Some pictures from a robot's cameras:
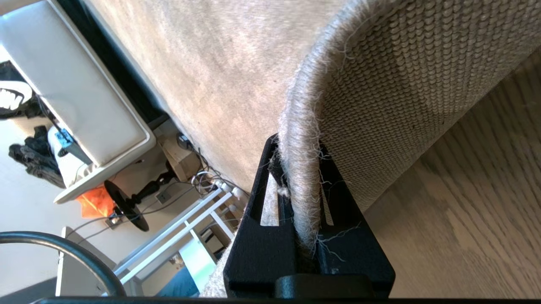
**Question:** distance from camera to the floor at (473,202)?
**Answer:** 24.0 cm

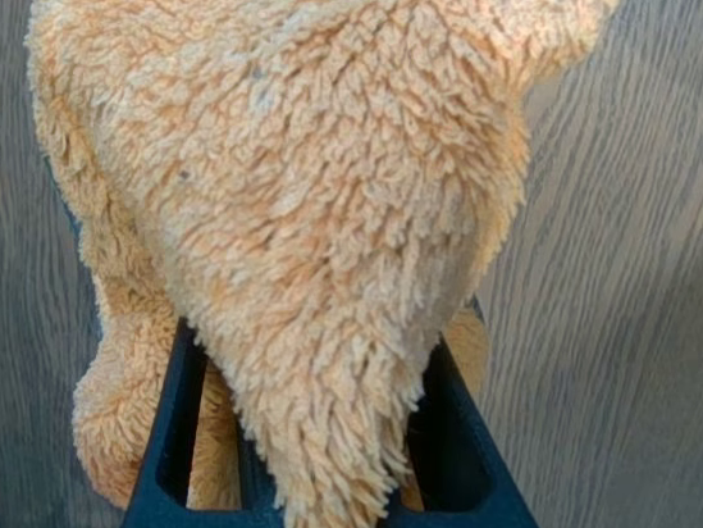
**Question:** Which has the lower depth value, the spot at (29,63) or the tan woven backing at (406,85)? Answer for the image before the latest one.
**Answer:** The tan woven backing at (406,85)

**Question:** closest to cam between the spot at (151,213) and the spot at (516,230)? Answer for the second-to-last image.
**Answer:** The spot at (516,230)

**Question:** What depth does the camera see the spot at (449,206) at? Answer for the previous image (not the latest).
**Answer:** 26.6 cm

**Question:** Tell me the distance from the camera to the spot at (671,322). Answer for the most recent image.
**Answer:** 46.2 cm

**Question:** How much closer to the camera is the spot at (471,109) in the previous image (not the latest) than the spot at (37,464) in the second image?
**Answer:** 26.9 cm

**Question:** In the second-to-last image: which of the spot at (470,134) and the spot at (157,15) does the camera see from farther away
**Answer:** The spot at (157,15)

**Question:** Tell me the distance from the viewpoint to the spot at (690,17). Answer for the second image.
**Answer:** 39.5 cm

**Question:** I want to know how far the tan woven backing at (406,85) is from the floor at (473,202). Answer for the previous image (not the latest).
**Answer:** 16.6 cm

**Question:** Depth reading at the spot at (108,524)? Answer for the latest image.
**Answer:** 48.5 cm

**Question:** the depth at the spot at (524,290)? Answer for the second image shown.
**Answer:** 44.9 cm

